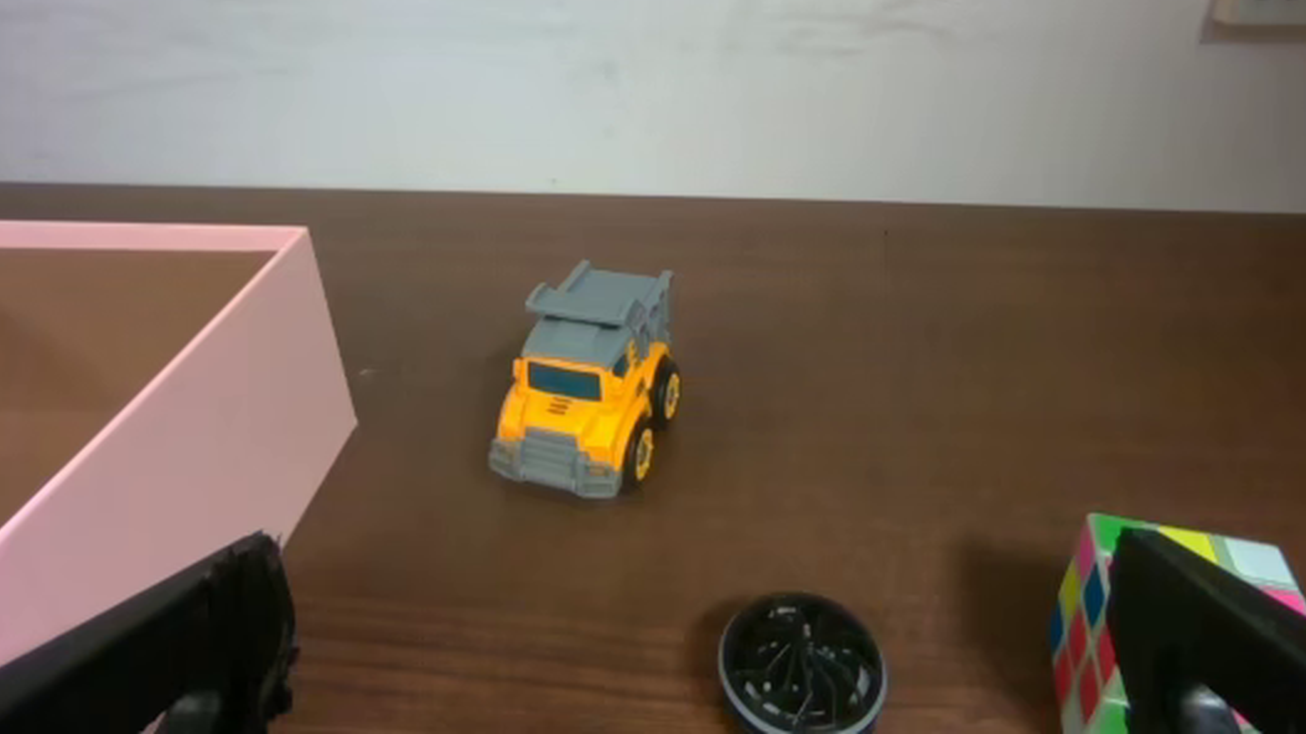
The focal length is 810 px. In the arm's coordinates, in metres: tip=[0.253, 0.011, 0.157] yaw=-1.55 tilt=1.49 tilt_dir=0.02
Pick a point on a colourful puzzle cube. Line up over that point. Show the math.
Colourful puzzle cube: pixel (1076, 645)
Where the gripper would land: below the image
Gap right in the image ≈ 0.127 m
Gap up in the image ≈ 0.099 m
Image right, in the arm's axes = (cos(yaw), sin(yaw)) = (cos(-1.55), sin(-1.55)) = (0.021, -1.000)
Image up, in the arm's axes = (-sin(yaw), cos(yaw)) = (1.000, 0.021)
Move = gap right × image right + gap up × image up = 0.127 × (0.021, -1.000) + 0.099 × (1.000, 0.021) = (0.102, -0.125) m
Target = tip + move = (0.253, 0.011) + (0.102, -0.125) = (0.355, -0.114) m
Distance to move = √(0.102² + (-0.125)²) = 0.161 m
Lined up to begin with (within 0.02 m)? 0.161 ≥ 0.02, so no
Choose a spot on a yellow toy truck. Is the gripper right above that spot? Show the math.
Yellow toy truck: pixel (593, 397)
Where the gripper would land: below the image
Gap right in the image ≈ -0.033 m
Gap up in the image ≈ 0.196 m
Image right, in the arm's axes = (cos(yaw), sin(yaw)) = (cos(-1.55), sin(-1.55)) = (0.021, -1.000)
Image up, in the arm's axes = (-sin(yaw), cos(yaw)) = (1.000, 0.021)
Move = gap right × image right + gap up × image up = -0.033 × (0.021, -1.000) + 0.196 × (1.000, 0.021) = (0.195, 0.037) m
Target = tip + move = (0.253, 0.011) + (0.195, 0.037) = (0.448, 0.048) m
Distance to move = √(0.195² + 0.037²) = 0.198 m
Lined up (within 0.02 m)? 0.198 ≥ 0.02, so no
